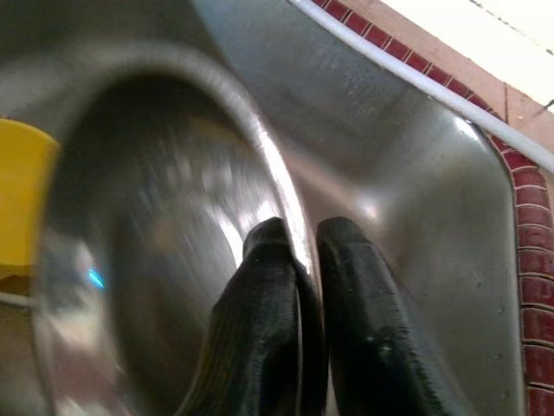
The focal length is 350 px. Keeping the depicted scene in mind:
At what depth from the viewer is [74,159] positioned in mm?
160

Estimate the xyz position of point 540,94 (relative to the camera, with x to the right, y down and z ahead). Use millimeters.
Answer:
(247, -103, 326)

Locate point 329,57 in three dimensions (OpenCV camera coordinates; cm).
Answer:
(4.4, -12.3, 29.4)

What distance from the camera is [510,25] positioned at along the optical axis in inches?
11.95

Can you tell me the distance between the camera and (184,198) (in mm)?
147

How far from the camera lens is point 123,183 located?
0.161 meters

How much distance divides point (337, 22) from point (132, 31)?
198 millimetres

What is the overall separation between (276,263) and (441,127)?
26.0cm

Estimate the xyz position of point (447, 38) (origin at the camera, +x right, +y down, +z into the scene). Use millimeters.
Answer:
(161, -155, 326)

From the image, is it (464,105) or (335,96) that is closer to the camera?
(464,105)

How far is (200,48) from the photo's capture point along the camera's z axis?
1.102ft

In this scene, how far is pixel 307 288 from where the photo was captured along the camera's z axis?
0.069 metres

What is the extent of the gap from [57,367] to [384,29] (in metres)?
0.320

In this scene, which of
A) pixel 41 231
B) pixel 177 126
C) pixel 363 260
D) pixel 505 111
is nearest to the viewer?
pixel 363 260

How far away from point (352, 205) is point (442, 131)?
0.115m

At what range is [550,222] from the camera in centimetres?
22.1

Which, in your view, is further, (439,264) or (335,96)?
(335,96)

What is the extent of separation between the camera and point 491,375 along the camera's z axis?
170 mm

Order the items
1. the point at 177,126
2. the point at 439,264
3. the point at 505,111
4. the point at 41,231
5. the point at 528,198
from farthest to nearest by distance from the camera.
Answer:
the point at 505,111, the point at 439,264, the point at 528,198, the point at 41,231, the point at 177,126

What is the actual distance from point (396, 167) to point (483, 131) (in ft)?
0.253

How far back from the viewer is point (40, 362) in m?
0.152

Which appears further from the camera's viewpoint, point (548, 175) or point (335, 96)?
point (335, 96)

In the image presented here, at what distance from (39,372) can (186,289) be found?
74mm
